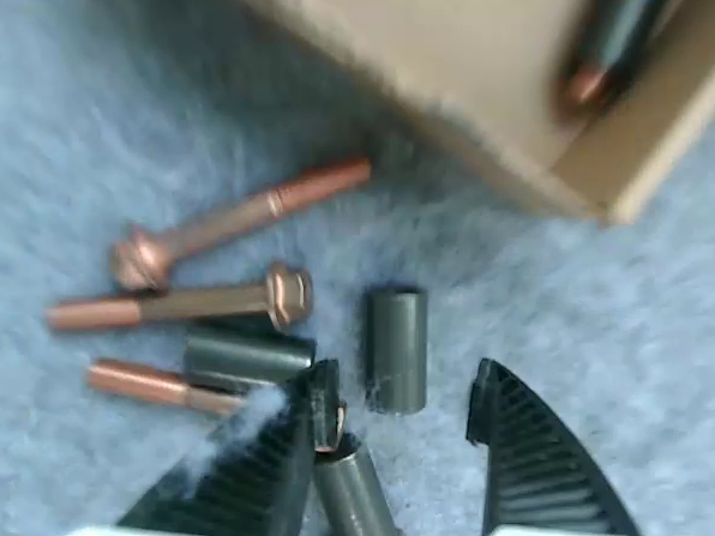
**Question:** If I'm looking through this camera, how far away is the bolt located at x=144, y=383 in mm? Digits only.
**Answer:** 154

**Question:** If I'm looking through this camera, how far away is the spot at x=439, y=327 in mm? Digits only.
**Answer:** 158

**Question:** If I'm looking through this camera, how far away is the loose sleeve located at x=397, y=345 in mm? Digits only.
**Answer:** 145

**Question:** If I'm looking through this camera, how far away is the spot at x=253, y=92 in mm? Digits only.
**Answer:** 153

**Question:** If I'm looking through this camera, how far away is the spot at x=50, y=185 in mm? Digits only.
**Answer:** 156

